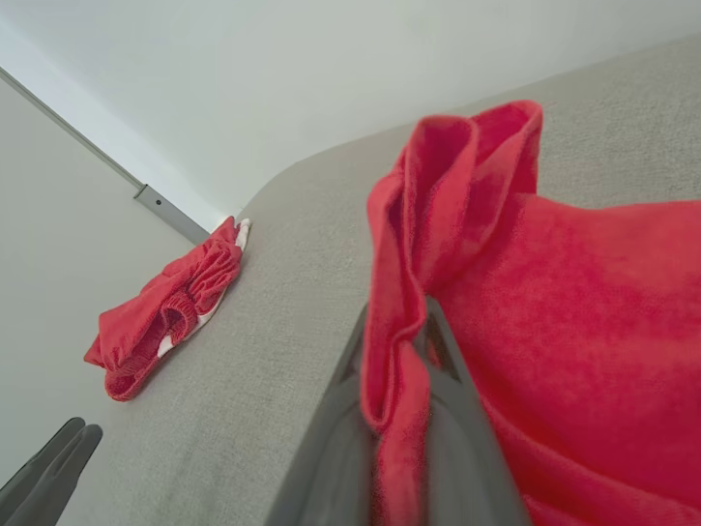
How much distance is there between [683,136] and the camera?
226 millimetres

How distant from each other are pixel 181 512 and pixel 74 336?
855 millimetres

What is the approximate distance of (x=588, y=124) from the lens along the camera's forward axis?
286mm

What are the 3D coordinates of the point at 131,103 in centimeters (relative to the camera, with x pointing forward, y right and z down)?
(106.3, -44.6, -32.7)

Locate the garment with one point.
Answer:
[668, 348]

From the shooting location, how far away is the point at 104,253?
1117 millimetres

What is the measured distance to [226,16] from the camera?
737 millimetres

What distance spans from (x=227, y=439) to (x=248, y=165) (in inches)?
30.10

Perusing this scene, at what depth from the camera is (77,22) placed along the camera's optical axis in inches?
36.90

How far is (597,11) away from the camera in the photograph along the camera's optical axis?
0.452 metres

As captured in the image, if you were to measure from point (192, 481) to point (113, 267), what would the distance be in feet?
2.938

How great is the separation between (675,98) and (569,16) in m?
0.272

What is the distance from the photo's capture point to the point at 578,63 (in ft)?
1.634

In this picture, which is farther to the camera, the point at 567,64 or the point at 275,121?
the point at 275,121

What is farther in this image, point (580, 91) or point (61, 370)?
point (61, 370)

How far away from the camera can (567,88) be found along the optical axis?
34.3 centimetres

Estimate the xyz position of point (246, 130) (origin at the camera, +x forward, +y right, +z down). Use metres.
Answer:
(0.927, -0.188, -0.245)
